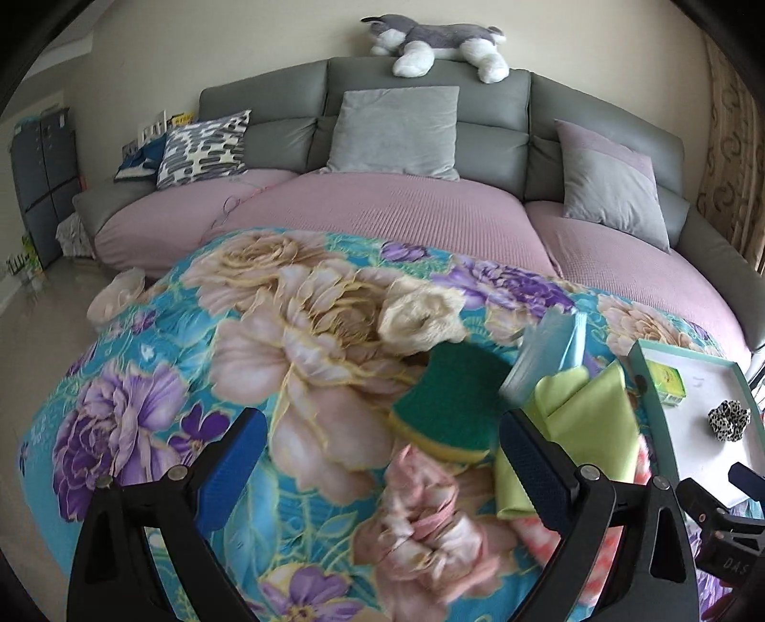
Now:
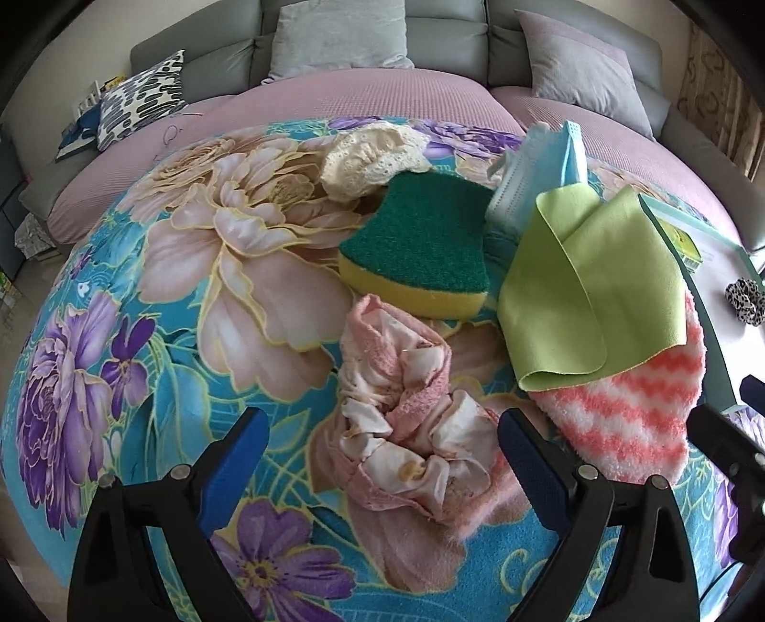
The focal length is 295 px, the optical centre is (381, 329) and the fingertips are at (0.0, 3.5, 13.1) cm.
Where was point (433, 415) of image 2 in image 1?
[441, 527]
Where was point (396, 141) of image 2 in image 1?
[441, 305]
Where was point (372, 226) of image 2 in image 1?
[416, 393]
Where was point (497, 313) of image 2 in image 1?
[494, 462]
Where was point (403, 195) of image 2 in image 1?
[441, 366]
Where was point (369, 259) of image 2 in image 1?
[412, 419]
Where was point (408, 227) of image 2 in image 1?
[442, 399]
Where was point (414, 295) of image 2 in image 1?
[439, 449]
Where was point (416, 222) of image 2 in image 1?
[448, 394]
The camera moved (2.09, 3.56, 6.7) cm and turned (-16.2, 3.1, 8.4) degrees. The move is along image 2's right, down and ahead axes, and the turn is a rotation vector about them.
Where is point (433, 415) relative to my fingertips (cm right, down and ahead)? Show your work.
Match in image 1: (441, 527)
Lens distortion: too large to triangulate
Depth ≈ 10.8 cm
Right of the camera ≈ 2.0 cm
Down from the camera ≈ 3.3 cm
Offset = (right, down, depth) - fingertips = (2.0, 3.3, 10.8) - (0.0, 3.5, 13.1) = (2.0, -0.2, -2.3) cm
Between the fingers? yes
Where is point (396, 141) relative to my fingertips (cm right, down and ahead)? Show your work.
Match in image 1: (441, 305)
Lens distortion: too large to triangulate
Depth ≈ 19.0 cm
Right of the camera ≈ 1.2 cm
Down from the camera ≈ -14.2 cm
Offset = (right, down, depth) - fingertips = (1.2, -14.2, 19.0) - (0.0, 3.5, 13.1) = (1.2, -17.7, 5.9) cm
Between the fingers? no
